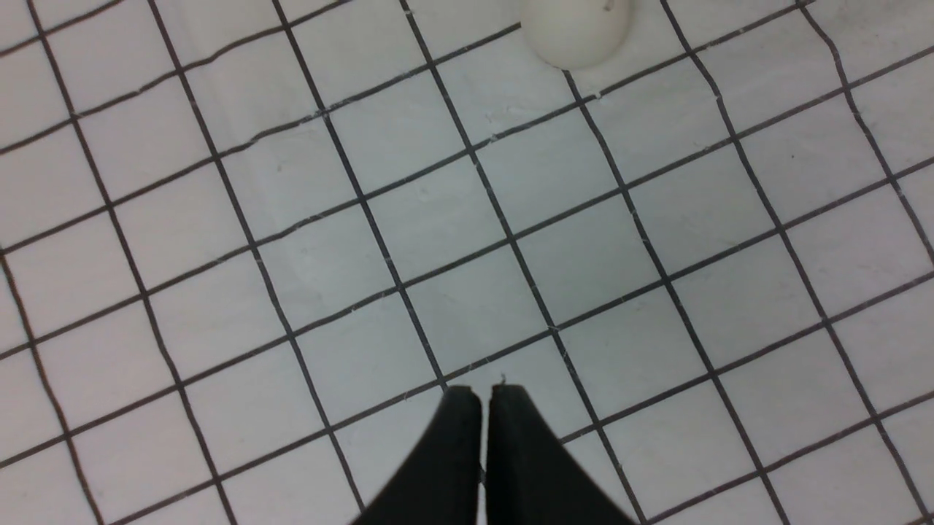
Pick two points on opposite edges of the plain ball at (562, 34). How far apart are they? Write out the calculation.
True size ≈ 4.0 cm
Endpoints: (525, 34), (625, 34)
Size in the image = 625 − 525 = 100 px
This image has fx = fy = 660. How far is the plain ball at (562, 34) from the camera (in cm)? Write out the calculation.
Distance = focal length × true size / size in the image = 660 × 4.0 / 100 = 26.4 cm
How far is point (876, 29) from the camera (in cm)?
26.8
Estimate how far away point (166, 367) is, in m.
0.266
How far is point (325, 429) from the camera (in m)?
0.261
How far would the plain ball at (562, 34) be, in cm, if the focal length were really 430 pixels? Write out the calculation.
Distance = focal length × true size / size in the image = 430 × 4.0 / 100 = 17.2 cm
